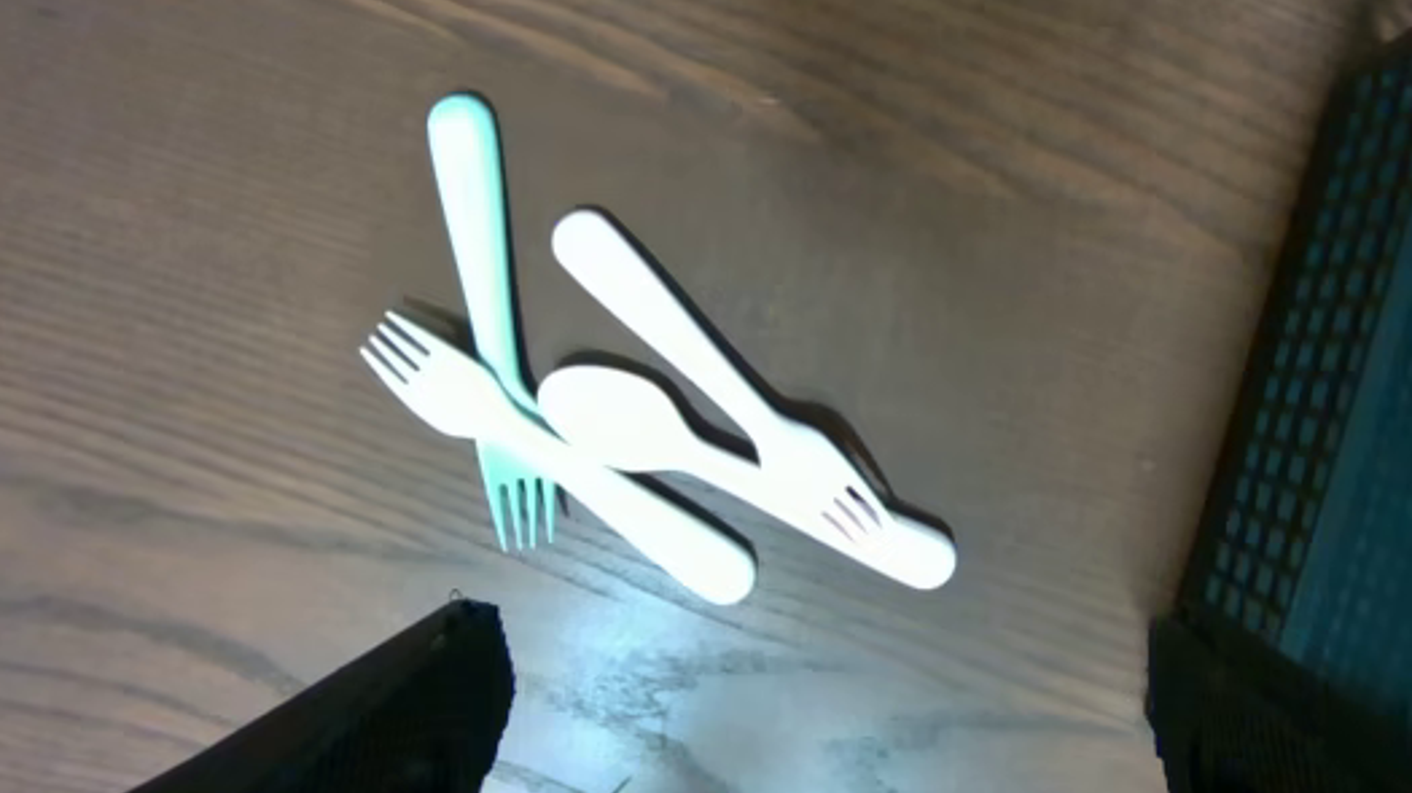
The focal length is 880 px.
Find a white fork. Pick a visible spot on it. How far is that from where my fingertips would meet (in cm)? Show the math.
Where the fingertips would meet: pixel (810, 649), depth ≈ 9.5 cm
White fork: pixel (439, 380), depth ≈ 29.8 cm
Ahead = object depth - fingertip depth = 29.8 - 9.5 = 20.3 cm
Right of the fingertips ≈ -12.9 cm
Down from the fingertips ≈ -2.0 cm
Straight-line distance = √(ahead² + right² + down²) = √(20.3² + (-12.9)² + (-2.0)²) = 24.1 cm
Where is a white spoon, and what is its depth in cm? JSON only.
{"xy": [611, 415], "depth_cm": 30.7}
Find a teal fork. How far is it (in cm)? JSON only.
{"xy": [463, 122], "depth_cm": 30.5}
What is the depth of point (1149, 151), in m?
0.323
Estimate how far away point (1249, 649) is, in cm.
8.0
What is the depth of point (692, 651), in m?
0.320
